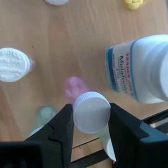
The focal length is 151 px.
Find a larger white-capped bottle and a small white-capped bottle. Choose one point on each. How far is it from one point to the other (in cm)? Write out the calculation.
Larger white-capped bottle: pixel (157, 70), depth ≈ 8.4 cm
Small white-capped bottle: pixel (91, 112), depth ≈ 9.8 cm
Gap across the image ≈ 4.4 cm
Depth gap = 9.8 − 8.4 = 1.4 cm
Total distance = √(gap across the image² + depth gap²) = √(4.4² + 1.4²) = 4.6 cm
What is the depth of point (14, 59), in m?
0.078
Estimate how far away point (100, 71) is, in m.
0.163
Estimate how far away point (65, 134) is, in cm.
6.5
